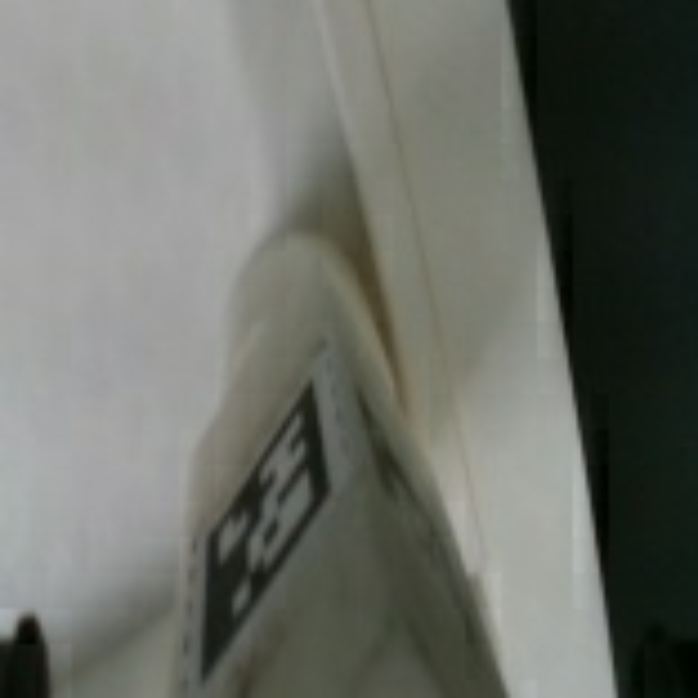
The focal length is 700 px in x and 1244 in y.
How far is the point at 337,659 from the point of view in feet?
0.205

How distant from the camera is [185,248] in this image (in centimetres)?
14.3

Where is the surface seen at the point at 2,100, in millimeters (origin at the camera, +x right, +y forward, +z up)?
(-67, 132, 27)

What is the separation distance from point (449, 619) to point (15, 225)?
10.2cm

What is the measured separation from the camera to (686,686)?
8.0 centimetres

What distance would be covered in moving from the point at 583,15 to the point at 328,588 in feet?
0.350

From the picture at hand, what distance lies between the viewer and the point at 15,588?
0.150 metres

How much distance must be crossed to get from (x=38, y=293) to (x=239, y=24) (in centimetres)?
5.1

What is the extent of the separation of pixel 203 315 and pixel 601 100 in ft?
0.286

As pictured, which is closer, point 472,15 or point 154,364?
point 472,15

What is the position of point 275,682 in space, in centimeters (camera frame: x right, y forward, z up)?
(-0.7, 6.9, -1.8)

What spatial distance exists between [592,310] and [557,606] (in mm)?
41

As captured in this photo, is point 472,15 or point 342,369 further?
point 472,15

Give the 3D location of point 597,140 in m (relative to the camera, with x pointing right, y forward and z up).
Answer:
(0.052, 0.154, 0.025)

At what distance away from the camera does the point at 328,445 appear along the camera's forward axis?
8.5 cm

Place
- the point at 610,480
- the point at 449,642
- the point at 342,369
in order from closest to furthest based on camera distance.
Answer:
the point at 449,642
the point at 342,369
the point at 610,480

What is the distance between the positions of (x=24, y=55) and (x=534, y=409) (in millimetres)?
103

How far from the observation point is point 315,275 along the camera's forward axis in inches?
5.21

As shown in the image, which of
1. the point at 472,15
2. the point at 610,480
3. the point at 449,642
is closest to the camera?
the point at 449,642

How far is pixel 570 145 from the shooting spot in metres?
0.153

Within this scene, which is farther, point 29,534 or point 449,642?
point 29,534

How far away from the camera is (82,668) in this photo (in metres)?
0.156

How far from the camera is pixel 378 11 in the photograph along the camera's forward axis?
11.5cm
